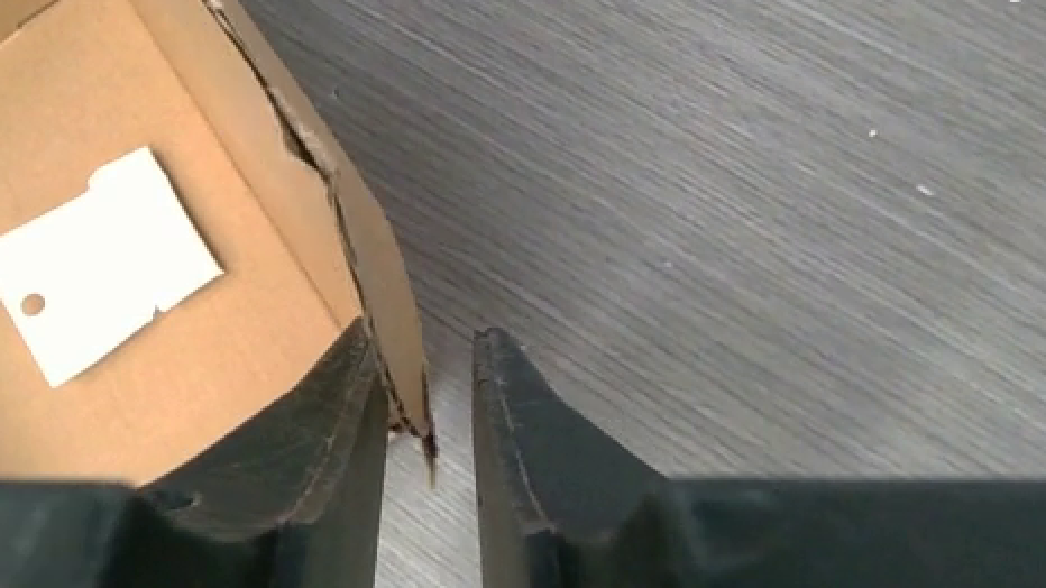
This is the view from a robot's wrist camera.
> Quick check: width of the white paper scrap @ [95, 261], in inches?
2.7
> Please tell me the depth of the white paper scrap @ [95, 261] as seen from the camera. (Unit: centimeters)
28.5
